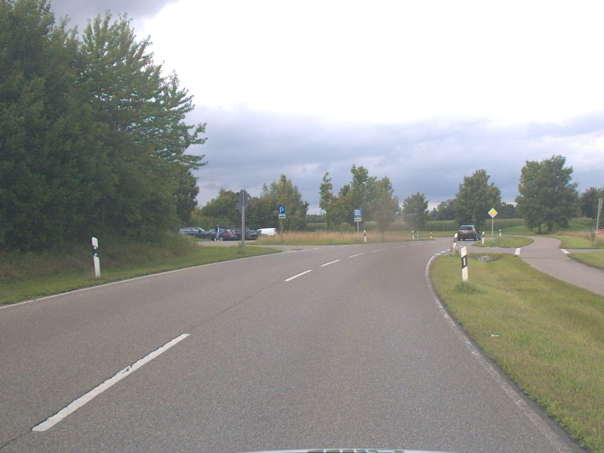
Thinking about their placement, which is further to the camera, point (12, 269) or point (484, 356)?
point (12, 269)

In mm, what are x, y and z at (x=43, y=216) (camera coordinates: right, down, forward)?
(-7710, -299, 18484)

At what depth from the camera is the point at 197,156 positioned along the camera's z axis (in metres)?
25.8

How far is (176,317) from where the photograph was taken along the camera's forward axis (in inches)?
386

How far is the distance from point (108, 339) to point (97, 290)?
19.0 ft

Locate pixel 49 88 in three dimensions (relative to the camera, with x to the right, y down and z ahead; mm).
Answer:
(-8071, -4218, 19806)

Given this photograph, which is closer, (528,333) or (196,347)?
(196,347)

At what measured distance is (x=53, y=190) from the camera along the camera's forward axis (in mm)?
18688

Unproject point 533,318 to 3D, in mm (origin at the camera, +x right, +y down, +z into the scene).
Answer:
(3994, 1519, 10404)

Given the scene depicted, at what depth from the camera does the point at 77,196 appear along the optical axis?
19.1 m

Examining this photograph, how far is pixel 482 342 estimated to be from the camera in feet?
26.0

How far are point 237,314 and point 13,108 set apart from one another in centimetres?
1095

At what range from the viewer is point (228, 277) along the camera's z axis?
16899mm

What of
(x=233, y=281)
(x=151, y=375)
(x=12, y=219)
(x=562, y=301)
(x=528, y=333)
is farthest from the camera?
(x=12, y=219)

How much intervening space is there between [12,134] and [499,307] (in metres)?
13.9

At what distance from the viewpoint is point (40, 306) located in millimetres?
10888

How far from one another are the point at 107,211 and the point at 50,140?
7.94 metres

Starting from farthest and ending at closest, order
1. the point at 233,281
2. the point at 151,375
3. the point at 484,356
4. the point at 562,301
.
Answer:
1. the point at 233,281
2. the point at 562,301
3. the point at 484,356
4. the point at 151,375

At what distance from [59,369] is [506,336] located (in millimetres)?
5581

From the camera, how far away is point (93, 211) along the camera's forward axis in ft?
70.4

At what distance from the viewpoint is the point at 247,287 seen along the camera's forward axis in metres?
14.3

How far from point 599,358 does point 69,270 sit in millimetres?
15769

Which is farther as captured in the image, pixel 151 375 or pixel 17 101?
pixel 17 101
